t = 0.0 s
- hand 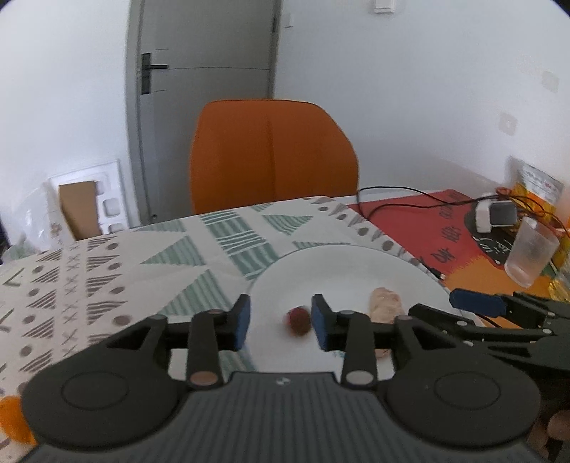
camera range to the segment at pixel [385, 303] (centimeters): 24.8
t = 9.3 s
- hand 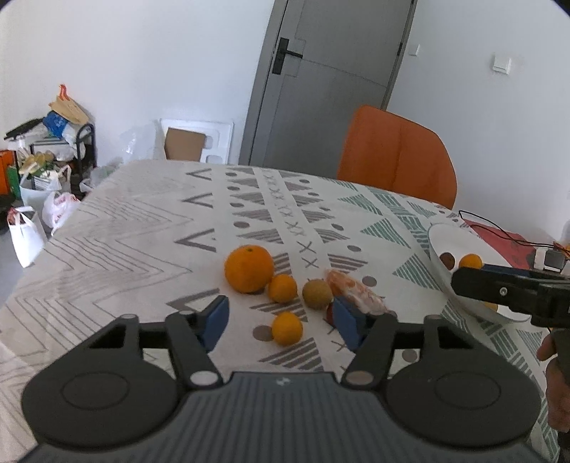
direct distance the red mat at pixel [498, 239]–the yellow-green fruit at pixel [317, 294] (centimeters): 64.8
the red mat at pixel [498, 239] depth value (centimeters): 54.5
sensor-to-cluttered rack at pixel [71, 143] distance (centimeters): 110.5
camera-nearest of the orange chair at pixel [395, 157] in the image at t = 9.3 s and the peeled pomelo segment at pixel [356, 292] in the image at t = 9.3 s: peeled pomelo segment
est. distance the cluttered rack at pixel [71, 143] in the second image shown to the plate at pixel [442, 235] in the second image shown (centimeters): 175.1
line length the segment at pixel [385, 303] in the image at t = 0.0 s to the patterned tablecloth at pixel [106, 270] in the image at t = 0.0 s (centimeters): 32.1
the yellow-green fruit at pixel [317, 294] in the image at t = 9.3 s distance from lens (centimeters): 22.0
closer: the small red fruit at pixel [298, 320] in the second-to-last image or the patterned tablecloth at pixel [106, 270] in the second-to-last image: small red fruit
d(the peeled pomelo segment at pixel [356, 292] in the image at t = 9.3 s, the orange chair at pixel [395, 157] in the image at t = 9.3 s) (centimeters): 68.9
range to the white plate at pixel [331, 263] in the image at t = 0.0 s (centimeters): 28.3
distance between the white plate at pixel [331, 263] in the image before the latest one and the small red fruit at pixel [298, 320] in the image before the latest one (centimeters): 8.7
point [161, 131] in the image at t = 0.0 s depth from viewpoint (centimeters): 129.7
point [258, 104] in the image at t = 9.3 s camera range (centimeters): 145.1
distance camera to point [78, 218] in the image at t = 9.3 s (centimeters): 24.4
